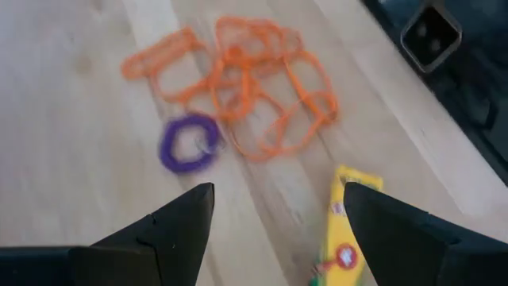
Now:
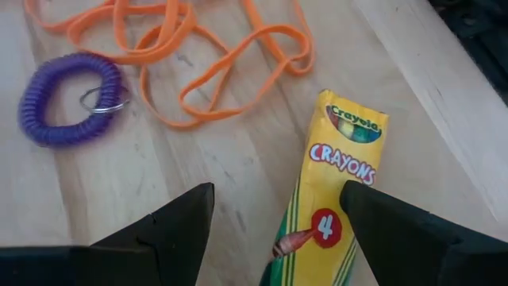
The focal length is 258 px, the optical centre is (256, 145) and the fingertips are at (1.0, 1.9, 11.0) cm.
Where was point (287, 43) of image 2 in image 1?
[322, 103]
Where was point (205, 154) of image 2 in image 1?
[273, 176]
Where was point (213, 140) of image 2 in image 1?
[278, 167]
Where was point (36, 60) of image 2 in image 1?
[160, 119]
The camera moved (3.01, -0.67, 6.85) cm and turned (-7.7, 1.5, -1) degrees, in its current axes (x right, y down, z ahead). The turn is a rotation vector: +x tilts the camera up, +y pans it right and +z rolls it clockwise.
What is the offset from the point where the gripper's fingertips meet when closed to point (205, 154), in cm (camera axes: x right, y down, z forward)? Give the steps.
Same point in image 1: (273, 176)
Lens distortion: small
Corrected for the turn = (273, 176) rotated by (7.7, -1.5, 1) degrees = (266, 141)
Disparity in x = 266 - 205 = 61 px
Pixels from centre = 266 - 256 = 10 px
Depth = (focal length · move right - pixels from centre · move ahead) / disparity = (258 · 3.01 - 10 · 6.85) / 61 = (776.58 - 68.5) / 61 = 708.08 / 61 = 11.6 cm
Right of the camera = (x - centre x) · depth / focal length = (205 - 256) · 11.6 / 258 = -2.3 cm
Down from the camera = (y - centre y) · depth / focal length = (154 - 145) · 11.6 / 258 = 0.4 cm
From the fingertips = (right, down, depth) - fingertips = (-2.3, 0.4, 11.6) - (1.0, 1.9, 11.0) = (-3.3, -1.5, 0.6) cm
Between the fingers? maybe
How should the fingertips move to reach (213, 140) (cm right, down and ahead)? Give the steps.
Same point in image 1: (278, 167)
Lens distortion: small
Corrected for the turn = (278, 167) rotated by (7.7, -1.5, 1) degrees = (271, 133)
Disparity in x = 271 - 213 = 58 px
Pixels from centre = 271 - 256 = 15 px
Depth = (focal length · move right - pixels from centre · move ahead) / disparity = (258 · 3.01 - 15 · 6.85) / 58 = (776.58 - 102.75) / 58 = 673.83 / 58 = 11.6 cm
Right of the camera = (x - centre x) · depth / focal length = (213 - 256) · 11.6 / 258 = -1.9 cm
Down from the camera = (y - centre y) · depth / focal length = (140 - 145) · 11.6 / 258 = -0.2 cm
From the fingertips = (right, down, depth) - fingertips = (-1.9, -0.2, 11.6) - (1.0, 1.9, 11.0) = (-2.9, -2.1, 0.6) cm
Between the fingers? no
